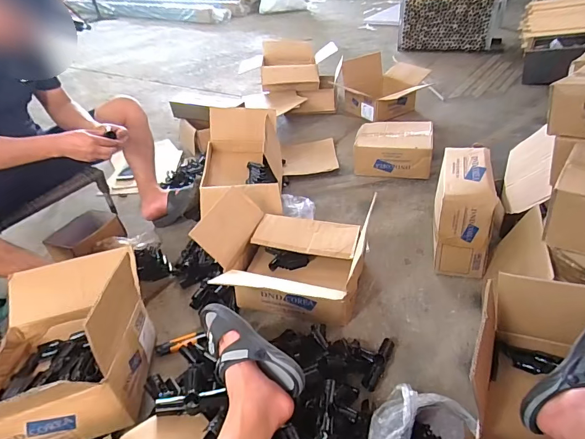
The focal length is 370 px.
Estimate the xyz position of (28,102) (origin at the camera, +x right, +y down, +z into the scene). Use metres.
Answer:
(-0.908, -0.409, 1.405)

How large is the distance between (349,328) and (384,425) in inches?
13.06

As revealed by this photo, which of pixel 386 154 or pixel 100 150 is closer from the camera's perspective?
pixel 100 150

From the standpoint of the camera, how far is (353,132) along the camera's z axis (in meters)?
2.06

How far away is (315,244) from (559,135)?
746 mm

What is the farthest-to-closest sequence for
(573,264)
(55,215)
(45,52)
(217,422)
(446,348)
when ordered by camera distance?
(55,215)
(45,52)
(446,348)
(573,264)
(217,422)

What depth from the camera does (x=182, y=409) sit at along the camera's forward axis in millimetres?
755

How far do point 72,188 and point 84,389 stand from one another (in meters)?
0.89

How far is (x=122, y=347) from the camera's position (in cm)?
85.6

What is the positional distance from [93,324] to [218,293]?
379 millimetres

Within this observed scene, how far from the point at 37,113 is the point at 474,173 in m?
1.50

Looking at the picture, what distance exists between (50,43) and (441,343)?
1534mm

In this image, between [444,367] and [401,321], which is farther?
[401,321]

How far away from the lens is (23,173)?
1.27 meters

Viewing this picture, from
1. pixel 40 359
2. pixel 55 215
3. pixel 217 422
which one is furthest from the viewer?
pixel 55 215

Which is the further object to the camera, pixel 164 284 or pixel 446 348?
pixel 164 284

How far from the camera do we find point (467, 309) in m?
1.00

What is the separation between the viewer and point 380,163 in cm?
161.0

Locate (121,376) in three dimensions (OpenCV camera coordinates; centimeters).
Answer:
(-34.7, 32.3, 81.2)

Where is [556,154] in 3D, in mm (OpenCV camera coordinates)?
(744, -184, 983)

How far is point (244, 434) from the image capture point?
0.62 meters

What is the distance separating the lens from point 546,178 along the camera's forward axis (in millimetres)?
1043

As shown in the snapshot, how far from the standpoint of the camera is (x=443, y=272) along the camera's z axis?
3.645 ft
